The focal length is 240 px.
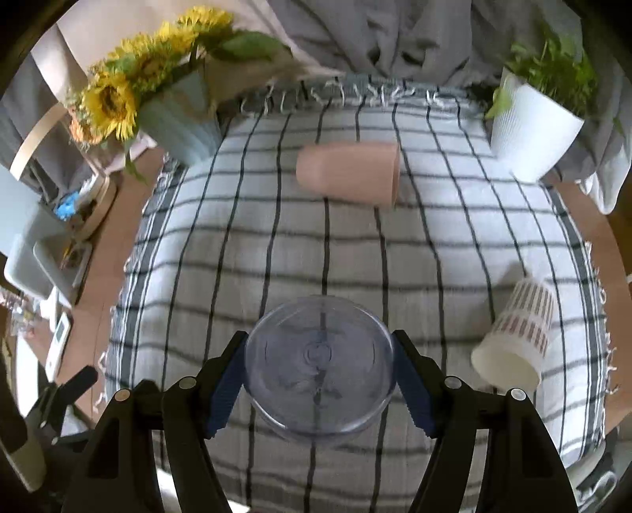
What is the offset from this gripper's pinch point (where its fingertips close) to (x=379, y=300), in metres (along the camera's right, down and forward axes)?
(0.055, -0.009, 0.093)

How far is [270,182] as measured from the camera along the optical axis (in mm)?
304

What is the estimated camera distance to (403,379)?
89 mm

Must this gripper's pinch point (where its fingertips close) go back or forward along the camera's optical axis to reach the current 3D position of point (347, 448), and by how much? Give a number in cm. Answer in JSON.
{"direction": "forward", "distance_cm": 4.2}

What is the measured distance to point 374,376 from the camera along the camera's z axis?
0.092 m

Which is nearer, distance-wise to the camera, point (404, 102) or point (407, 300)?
point (407, 300)

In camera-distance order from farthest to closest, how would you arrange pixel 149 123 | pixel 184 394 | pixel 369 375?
pixel 149 123 → pixel 369 375 → pixel 184 394

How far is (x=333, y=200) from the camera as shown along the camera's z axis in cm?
27.6

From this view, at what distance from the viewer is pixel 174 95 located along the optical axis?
0.220m

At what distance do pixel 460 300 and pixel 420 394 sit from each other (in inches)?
6.85

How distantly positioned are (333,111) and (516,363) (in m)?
0.434

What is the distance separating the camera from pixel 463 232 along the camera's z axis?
0.237 m

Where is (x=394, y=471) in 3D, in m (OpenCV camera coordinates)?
(0.067, 0.179, 0.154)

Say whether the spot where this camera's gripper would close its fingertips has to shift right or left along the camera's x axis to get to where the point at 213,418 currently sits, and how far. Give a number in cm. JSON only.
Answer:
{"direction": "left", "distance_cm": 3.5}

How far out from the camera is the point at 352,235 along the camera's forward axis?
0.253 meters

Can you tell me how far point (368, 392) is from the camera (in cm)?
8.7

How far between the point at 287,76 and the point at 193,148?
222 mm

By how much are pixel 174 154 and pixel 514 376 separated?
0.542m

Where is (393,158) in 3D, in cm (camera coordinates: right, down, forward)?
(6.9, -10.4, 20.2)

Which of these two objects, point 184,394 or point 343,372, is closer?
point 184,394

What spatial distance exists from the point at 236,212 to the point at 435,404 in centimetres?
29.2

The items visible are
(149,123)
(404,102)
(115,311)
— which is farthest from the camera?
(404,102)

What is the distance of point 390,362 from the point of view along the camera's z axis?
0.314ft

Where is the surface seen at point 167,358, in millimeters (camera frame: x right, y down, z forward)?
(-174, 100, 224)

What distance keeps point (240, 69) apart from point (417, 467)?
1.978ft

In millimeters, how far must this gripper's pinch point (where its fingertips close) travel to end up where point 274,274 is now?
132

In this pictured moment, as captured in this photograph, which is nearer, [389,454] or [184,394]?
[184,394]
